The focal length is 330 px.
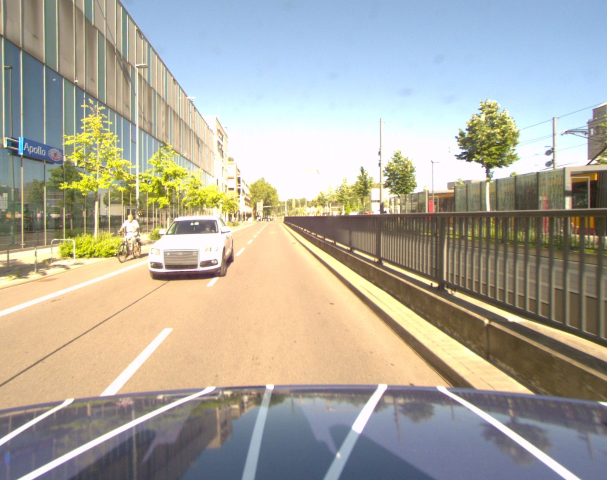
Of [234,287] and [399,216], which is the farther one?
[399,216]

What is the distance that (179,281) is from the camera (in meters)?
8.52

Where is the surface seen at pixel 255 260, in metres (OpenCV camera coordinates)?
(-1.93, 0.75, 12.67)

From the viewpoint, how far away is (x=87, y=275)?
32.6ft

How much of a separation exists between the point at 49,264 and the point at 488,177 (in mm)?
18043

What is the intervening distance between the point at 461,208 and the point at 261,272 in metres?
13.9

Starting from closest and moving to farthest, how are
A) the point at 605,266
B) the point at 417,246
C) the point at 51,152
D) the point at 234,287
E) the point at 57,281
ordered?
the point at 605,266, the point at 417,246, the point at 234,287, the point at 57,281, the point at 51,152

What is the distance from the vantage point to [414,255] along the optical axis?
205 inches

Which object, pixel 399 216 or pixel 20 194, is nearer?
pixel 20 194

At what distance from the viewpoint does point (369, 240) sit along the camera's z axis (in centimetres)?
755

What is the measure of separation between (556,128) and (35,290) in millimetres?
38169

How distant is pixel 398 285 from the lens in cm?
568

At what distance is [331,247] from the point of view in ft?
38.6

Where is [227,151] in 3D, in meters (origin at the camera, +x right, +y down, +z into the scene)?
(-18.19, -20.69, 75.58)

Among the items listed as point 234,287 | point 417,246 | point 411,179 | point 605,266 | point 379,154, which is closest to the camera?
point 605,266

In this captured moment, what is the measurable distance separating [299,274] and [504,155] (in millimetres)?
10359

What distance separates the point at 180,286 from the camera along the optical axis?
804 cm

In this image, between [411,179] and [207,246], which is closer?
[207,246]

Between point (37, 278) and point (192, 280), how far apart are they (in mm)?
4835

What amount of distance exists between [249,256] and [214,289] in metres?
6.07

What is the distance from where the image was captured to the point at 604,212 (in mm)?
15662

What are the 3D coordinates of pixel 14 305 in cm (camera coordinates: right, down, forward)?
(-604, 137, 646)

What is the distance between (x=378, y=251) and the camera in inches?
267
